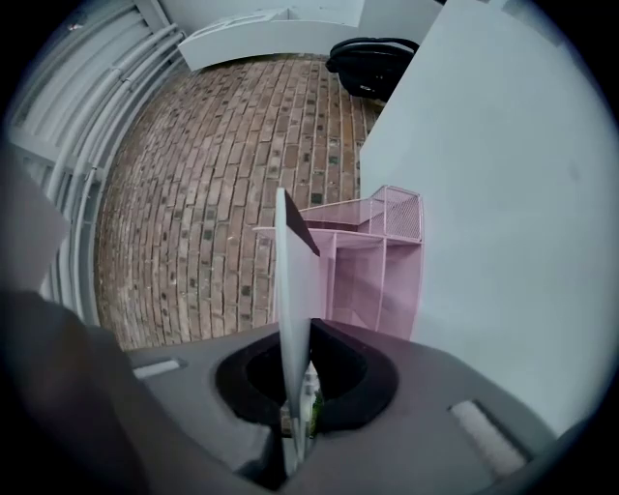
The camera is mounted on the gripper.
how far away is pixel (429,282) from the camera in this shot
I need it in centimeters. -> 19.0 centimeters.
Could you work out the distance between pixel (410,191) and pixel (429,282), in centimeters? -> 15.5 centimeters.
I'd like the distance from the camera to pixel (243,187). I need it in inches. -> 20.4 inches.
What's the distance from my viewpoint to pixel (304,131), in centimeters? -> 54.1 centimeters.
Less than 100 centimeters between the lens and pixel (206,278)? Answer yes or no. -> Yes.
